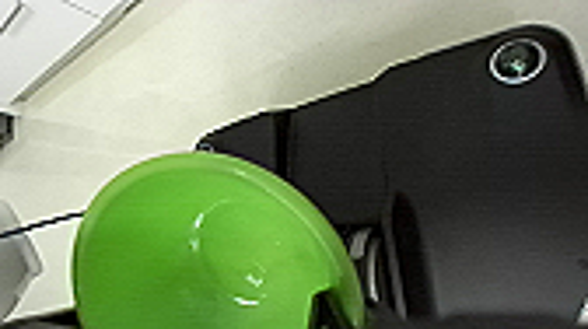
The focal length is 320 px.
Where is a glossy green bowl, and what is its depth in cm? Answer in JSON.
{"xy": [211, 246], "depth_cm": 16.2}
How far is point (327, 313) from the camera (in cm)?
11.5
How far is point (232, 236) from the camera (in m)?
0.158
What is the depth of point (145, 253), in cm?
15.4
